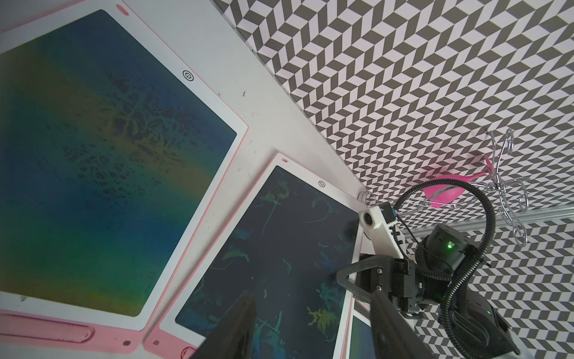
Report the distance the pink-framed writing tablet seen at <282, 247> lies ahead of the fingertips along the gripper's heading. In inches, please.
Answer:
Approximately 5.7 in.
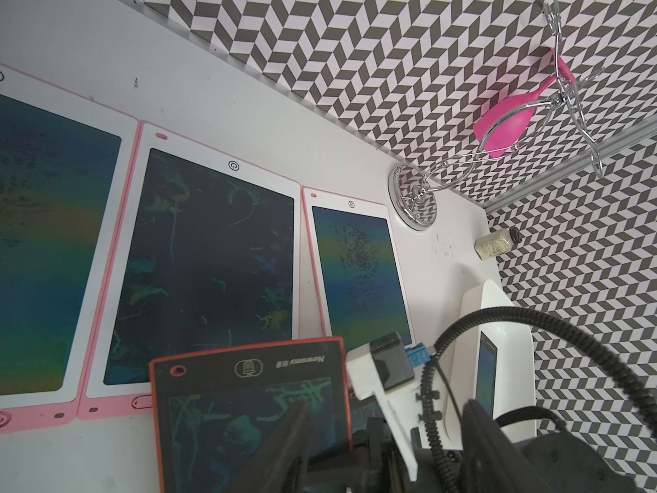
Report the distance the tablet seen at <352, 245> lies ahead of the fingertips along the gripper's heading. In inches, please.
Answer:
Approximately 15.0 in.
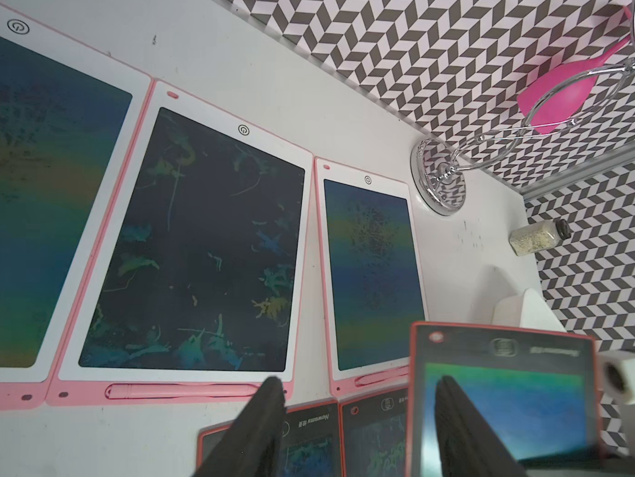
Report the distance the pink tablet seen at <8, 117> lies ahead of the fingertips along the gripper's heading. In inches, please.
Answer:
Approximately 7.8 in.
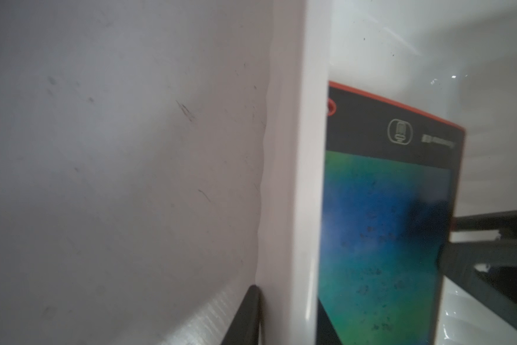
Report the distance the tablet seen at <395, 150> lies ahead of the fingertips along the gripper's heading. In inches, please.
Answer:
Approximately 1.7 in.
